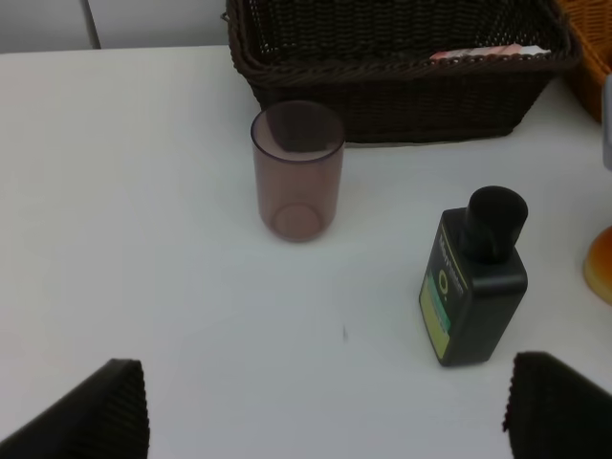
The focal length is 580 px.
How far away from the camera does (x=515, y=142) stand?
560mm

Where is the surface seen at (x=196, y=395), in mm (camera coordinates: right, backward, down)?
(-76, -387, 108)

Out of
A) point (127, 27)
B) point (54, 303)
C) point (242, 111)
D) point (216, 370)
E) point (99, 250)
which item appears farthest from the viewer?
point (127, 27)

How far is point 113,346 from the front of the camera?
407 millimetres

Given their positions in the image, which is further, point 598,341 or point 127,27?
point 127,27

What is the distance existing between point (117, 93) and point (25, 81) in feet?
0.311

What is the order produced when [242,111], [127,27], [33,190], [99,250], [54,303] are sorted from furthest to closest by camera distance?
[127,27], [242,111], [33,190], [99,250], [54,303]

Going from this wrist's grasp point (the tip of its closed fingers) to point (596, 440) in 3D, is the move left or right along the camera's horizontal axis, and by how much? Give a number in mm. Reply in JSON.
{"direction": "right", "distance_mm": 40}

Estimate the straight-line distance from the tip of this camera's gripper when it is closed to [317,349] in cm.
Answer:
29.3

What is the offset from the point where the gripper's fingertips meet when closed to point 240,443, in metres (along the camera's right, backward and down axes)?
(-0.048, -0.244, 0.102)

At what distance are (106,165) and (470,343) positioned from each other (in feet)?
1.129

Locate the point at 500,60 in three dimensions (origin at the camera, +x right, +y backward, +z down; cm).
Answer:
(15.2, -46.9, -13.8)

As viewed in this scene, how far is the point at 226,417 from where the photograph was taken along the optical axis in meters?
0.378

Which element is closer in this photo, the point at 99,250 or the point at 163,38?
the point at 99,250

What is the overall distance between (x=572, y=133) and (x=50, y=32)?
554mm

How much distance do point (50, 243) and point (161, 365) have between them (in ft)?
0.480

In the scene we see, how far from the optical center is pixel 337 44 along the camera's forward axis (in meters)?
0.617

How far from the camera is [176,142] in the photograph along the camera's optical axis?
21.36 inches

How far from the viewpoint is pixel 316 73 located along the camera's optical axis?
45.7 centimetres

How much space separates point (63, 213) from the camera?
482mm

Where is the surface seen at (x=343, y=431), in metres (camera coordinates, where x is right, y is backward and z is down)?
(0.021, -0.375, 0.128)

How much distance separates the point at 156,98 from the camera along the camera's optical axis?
582mm

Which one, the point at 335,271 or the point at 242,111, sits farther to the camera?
the point at 242,111

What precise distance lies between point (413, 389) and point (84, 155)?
0.351 m

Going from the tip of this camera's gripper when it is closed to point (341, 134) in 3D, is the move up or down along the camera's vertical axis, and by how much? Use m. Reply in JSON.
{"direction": "up", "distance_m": 0.102}

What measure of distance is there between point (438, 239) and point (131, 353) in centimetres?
22.4

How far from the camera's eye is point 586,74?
0.565 meters
